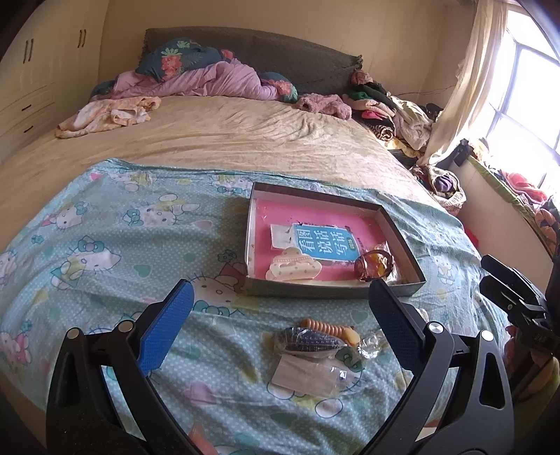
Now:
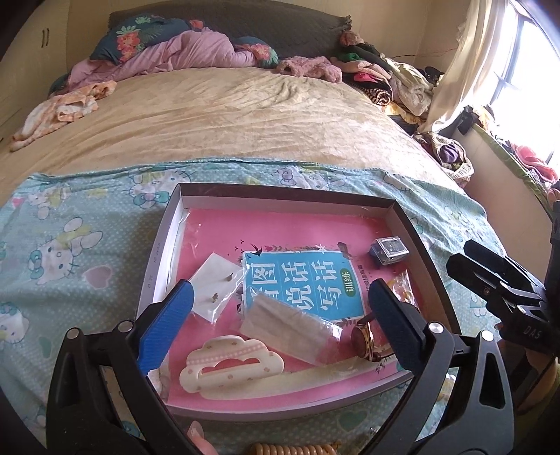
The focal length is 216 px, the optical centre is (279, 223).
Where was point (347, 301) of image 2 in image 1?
[350, 252]
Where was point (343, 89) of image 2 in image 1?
[352, 126]
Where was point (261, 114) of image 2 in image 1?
[291, 146]
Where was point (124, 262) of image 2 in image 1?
[220, 220]
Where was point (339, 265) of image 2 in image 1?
[346, 235]
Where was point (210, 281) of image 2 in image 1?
[278, 231]
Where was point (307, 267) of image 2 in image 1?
[328, 233]
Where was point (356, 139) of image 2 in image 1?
[359, 169]
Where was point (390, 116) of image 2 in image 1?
[391, 151]
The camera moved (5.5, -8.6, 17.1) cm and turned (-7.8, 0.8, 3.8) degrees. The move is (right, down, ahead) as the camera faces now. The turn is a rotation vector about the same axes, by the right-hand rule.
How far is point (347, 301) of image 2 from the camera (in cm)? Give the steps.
In image 1: (350, 252)
Lens distortion: too large to triangulate
Depth by eye: about 20.4 cm
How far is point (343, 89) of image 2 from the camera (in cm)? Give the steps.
In image 1: (352, 126)
Lens distortion: too large to triangulate
Depth by eye: about 102.1 cm
